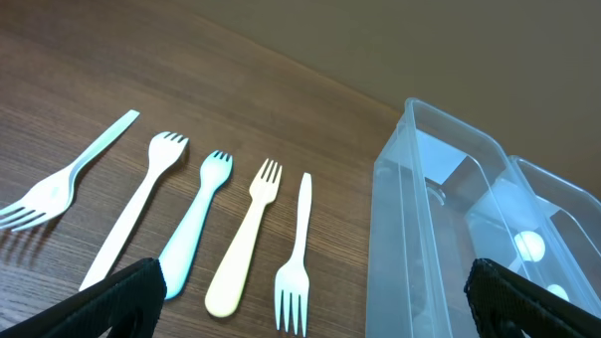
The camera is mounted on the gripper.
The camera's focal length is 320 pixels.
Tell me how far into the scene the pale white fork at (45, 203) sits, measured from the camera.
About 21.4 cm.
How far is the pale white fork at (45, 203) laterally from where the fingertips are?
Left by 18.3 cm.
